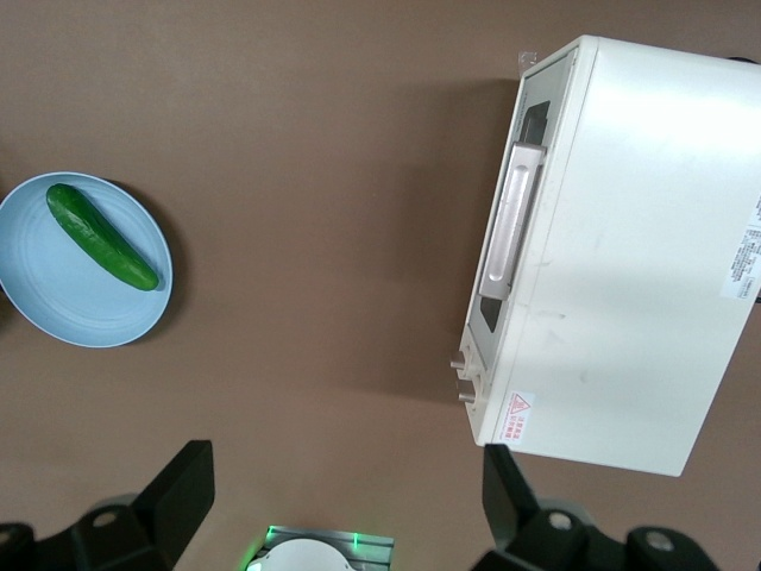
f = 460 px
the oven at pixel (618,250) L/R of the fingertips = right
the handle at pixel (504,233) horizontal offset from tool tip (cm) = 11.0 to the right
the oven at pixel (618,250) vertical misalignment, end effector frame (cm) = 5.4 up
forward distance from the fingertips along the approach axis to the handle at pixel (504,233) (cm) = 24.6
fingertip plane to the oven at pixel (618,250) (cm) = 22.8
